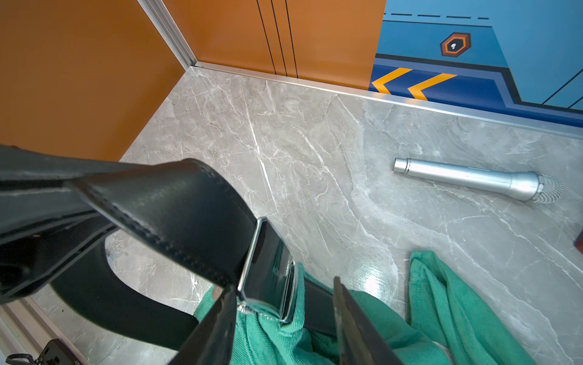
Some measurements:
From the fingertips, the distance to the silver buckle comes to 15mm.
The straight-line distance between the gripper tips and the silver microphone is 449mm.
